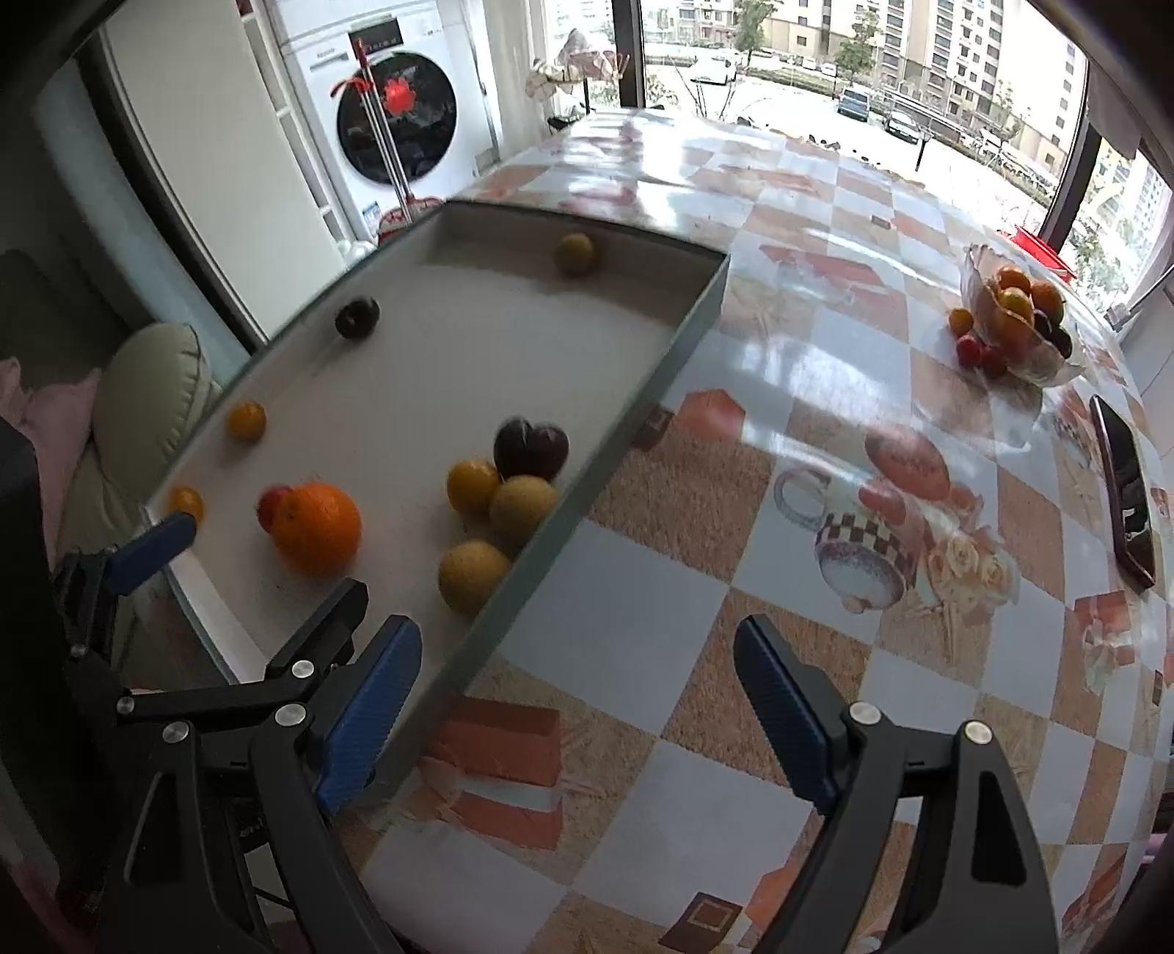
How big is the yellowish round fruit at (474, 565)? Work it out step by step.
Real size ≈ 2.5 cm
Edges: (447, 604), (489, 544)
Size in pixels = sqrt((489 - 447)^2 + (604 - 544)^2) = 73 px
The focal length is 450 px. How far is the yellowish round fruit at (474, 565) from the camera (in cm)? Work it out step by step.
Distance = focal length * real size / size in pixels = 450 * 2.5 / 73 = 15.4 cm
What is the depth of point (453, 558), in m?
0.15
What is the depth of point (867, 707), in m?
0.07
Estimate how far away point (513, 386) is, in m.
0.21
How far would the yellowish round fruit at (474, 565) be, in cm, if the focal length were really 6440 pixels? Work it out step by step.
Distance = focal length * real size / size in pixels = 6440 * 2.5 / 73 = 220.5 cm
